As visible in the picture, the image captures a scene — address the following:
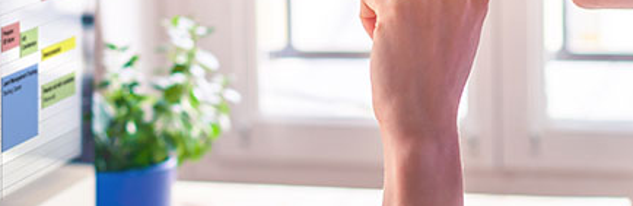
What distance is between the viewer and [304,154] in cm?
258

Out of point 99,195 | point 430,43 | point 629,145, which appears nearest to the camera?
point 430,43

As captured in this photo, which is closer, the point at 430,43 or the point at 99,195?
the point at 430,43

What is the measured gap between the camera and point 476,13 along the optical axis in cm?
92

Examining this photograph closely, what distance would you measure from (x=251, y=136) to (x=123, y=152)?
1.23 m

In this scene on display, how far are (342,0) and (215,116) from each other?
0.94 m

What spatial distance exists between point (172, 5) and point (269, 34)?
0.19 m

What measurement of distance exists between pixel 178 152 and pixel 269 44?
1121 mm

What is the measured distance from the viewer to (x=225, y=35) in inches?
101

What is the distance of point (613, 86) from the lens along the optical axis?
2475 millimetres

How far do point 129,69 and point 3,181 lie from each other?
0.53 m

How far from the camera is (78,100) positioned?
116 cm

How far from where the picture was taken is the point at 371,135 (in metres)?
2.52

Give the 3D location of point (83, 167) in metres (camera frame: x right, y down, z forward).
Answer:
(-0.20, 0.06, 1.19)

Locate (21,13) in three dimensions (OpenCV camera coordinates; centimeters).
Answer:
(-22, -7, 102)

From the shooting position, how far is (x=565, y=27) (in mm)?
2456

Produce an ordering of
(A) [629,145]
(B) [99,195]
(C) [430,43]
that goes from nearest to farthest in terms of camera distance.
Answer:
(C) [430,43] → (B) [99,195] → (A) [629,145]

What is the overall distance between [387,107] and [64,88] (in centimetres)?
33

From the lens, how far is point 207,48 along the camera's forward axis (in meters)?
2.57

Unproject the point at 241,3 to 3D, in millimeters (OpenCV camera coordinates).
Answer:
(-138, -182, 2538)

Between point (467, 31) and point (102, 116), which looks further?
point (102, 116)

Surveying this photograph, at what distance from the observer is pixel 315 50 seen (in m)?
2.59
